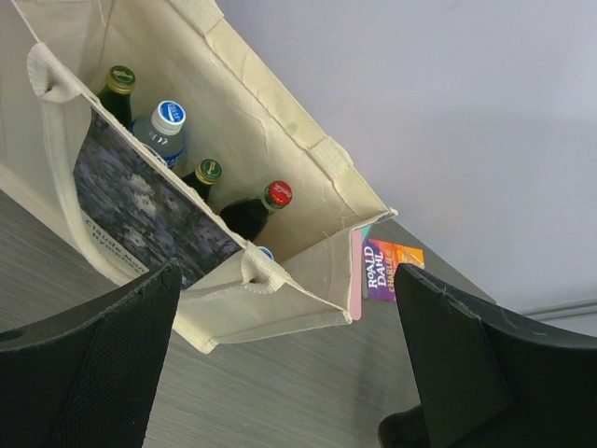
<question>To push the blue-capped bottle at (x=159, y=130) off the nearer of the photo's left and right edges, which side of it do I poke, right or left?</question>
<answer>Right.</answer>
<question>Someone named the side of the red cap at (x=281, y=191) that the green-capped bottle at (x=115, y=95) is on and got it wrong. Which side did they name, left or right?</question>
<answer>Right.</answer>
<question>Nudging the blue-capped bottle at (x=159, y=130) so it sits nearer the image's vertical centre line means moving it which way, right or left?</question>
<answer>Right.</answer>
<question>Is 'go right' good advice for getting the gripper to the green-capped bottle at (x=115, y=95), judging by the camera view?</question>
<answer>No.</answer>
